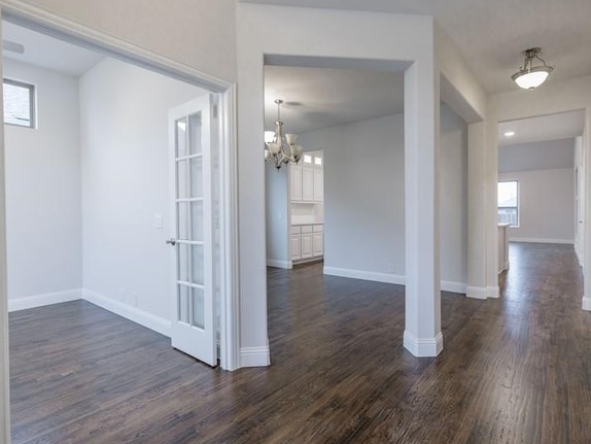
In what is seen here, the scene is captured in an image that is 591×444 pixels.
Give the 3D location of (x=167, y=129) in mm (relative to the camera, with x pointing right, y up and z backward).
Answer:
(-1218, 883, -3267)

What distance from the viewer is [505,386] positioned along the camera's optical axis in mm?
2375

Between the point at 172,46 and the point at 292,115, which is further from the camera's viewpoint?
the point at 292,115

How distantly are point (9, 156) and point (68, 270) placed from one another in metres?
1.59

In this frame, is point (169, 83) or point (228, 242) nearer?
point (228, 242)

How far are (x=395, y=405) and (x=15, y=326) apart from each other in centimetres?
393

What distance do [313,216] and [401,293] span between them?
408 cm

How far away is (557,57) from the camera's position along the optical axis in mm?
3567

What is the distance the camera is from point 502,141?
26.6 feet

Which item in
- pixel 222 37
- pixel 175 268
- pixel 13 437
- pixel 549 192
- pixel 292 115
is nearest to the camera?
pixel 13 437

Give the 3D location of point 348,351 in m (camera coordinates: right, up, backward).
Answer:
(0.46, -1.11, -2.97)

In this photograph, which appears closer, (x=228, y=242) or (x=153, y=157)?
(x=228, y=242)

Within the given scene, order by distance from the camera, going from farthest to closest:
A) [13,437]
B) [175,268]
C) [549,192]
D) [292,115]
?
[549,192]
[292,115]
[175,268]
[13,437]

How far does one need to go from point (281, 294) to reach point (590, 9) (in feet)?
14.6

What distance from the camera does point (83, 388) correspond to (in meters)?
2.43

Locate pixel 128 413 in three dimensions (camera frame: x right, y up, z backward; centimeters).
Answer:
(-102, -117, -213)

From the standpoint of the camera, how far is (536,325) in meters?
3.61

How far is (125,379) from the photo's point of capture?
8.39 feet

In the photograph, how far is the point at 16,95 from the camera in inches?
170

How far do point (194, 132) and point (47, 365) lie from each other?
2225mm

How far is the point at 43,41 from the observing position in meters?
3.77

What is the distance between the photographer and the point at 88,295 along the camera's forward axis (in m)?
4.68

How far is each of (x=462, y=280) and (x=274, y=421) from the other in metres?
3.88
